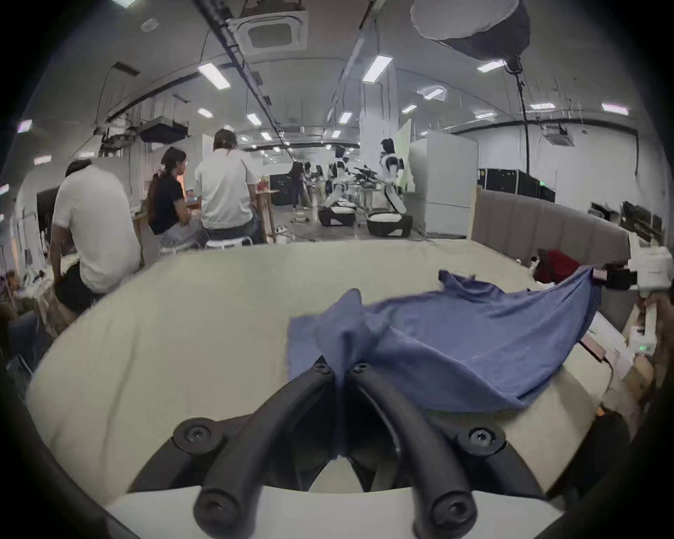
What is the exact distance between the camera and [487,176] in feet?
10.65

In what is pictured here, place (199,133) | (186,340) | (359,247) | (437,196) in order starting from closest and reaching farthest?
(186,340) → (359,247) → (437,196) → (199,133)

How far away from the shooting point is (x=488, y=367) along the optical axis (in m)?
0.27

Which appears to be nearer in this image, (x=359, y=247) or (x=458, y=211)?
(x=359, y=247)

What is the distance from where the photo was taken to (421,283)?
60.2 centimetres

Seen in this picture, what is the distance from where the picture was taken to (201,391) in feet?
0.77

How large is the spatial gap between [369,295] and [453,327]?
23.6cm

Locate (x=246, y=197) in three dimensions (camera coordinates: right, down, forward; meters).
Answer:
(-0.613, -0.494, 1.202)

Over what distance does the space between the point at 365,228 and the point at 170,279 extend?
327.2 cm

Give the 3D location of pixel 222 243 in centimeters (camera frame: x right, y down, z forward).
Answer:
(-76.6, -17.9, 118.6)

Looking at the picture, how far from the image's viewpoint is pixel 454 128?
18.501 ft

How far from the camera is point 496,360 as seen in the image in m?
0.28

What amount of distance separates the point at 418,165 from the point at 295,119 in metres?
5.93

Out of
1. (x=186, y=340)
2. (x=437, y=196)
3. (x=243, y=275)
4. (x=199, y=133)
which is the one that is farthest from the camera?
(x=199, y=133)

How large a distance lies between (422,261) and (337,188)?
3.19 meters

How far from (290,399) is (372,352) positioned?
6.6 centimetres

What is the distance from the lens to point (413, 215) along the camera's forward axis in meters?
3.44

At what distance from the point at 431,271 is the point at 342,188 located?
3319 mm

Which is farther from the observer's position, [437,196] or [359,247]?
[437,196]

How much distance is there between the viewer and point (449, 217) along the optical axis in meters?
2.95

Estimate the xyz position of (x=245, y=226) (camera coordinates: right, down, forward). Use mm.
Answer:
(-642, -304, 1286)

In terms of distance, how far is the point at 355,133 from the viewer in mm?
6316

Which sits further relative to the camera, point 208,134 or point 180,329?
point 208,134
